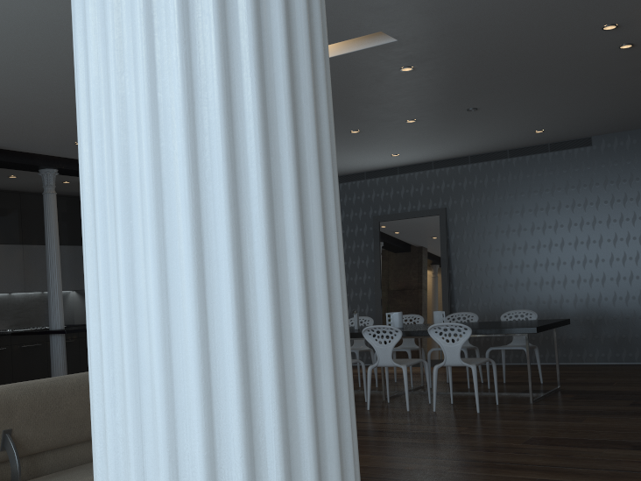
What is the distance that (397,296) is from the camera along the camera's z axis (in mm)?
11592

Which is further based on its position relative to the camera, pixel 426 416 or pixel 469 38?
pixel 426 416

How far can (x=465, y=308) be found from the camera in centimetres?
1115

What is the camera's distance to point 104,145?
1.54 ft

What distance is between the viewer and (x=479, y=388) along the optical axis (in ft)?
28.1

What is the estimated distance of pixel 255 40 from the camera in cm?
46

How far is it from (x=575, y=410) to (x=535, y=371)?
309 centimetres

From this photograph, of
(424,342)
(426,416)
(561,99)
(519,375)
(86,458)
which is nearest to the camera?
(86,458)

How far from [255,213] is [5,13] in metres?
4.89

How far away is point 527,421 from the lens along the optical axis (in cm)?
640

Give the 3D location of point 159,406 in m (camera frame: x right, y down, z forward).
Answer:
(-0.09, 0.09, 0.44)

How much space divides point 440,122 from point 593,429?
159 inches

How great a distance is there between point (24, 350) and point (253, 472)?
1156 centimetres

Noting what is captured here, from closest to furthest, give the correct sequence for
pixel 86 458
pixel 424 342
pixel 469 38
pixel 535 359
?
pixel 86 458, pixel 469 38, pixel 535 359, pixel 424 342

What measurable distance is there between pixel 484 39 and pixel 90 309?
577 cm

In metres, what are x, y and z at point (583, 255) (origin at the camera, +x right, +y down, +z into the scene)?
(3.49, 0.20, 10.29)

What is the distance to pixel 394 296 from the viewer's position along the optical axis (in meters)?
11.6

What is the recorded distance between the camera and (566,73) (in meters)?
6.98

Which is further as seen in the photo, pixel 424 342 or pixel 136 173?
pixel 424 342

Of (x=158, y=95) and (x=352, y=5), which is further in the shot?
(x=352, y=5)

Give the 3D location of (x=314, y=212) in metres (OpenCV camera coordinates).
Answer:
(0.00, -0.02, 0.48)

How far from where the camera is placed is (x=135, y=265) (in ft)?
1.49

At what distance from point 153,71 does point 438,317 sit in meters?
8.04
